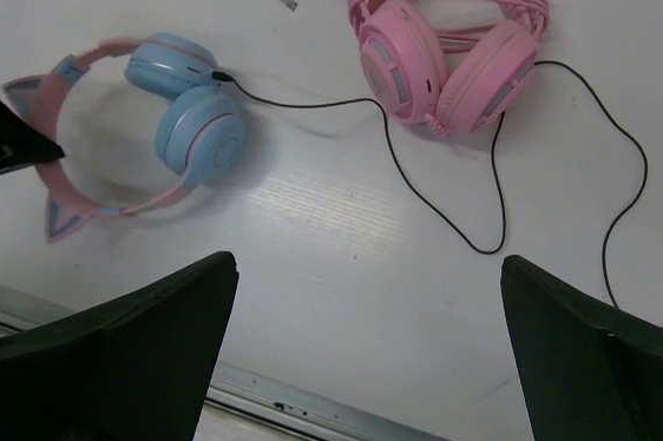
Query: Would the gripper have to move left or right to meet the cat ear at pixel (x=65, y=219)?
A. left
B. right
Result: A. left
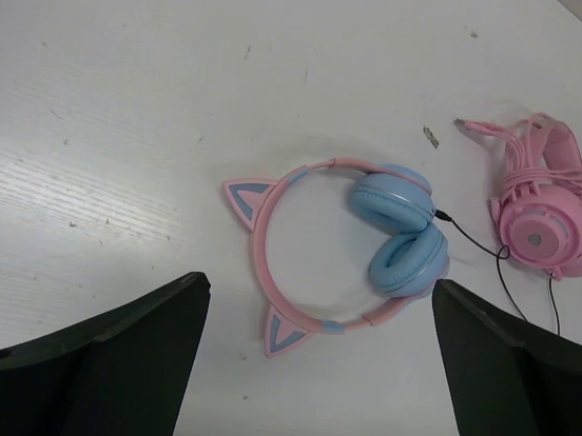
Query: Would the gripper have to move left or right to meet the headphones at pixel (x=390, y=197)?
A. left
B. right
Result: B. right
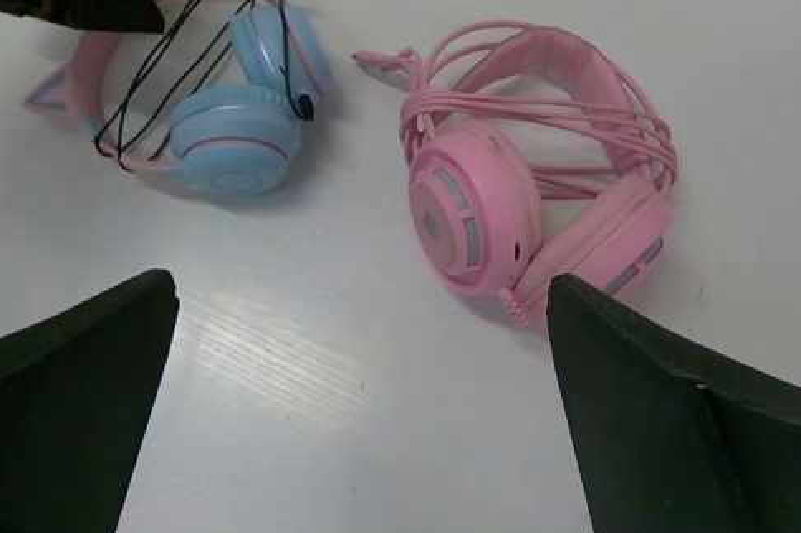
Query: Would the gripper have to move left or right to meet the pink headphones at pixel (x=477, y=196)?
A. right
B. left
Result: A. right
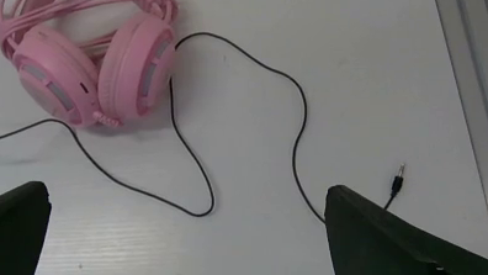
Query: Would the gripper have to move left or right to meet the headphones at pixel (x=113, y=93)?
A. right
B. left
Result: B. left
